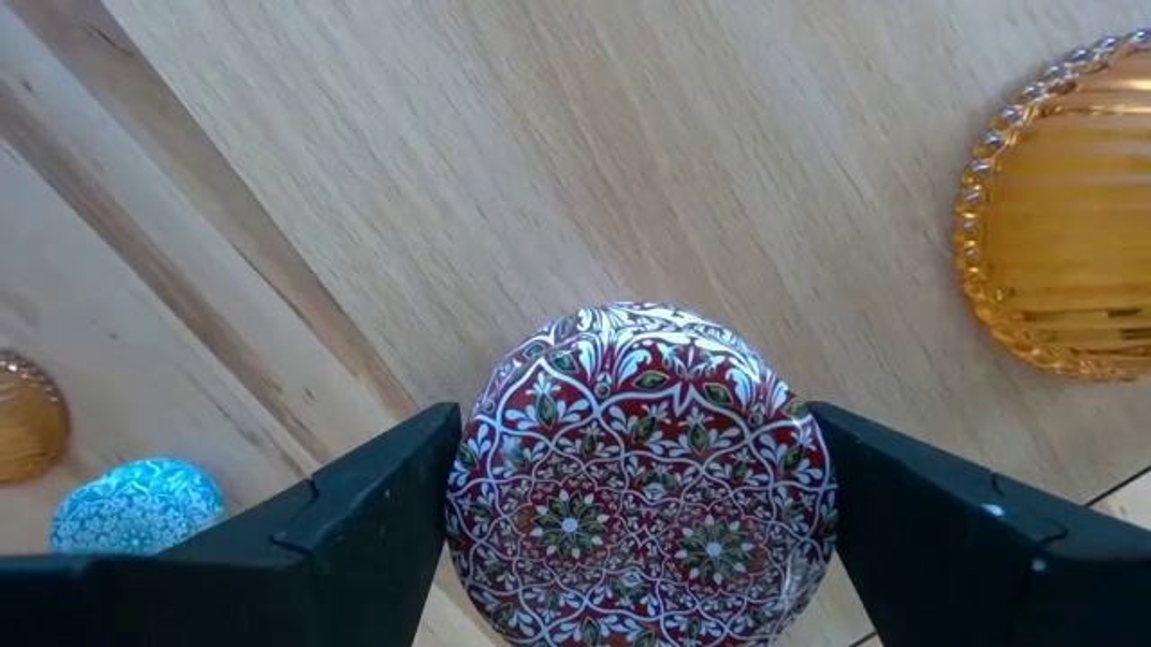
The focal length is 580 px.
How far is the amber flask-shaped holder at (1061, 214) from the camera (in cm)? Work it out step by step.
Actual size ≈ 5.9 cm
Edge pixels: (1051, 67), (1051, 371)
Apparent size = 371 - 67 = 304 px
Depth = focal length × actual size / apparent size = 580 × 5.9 / 304 = 11.3 cm
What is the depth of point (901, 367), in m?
0.122
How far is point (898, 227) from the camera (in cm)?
11.7
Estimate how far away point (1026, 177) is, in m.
0.108
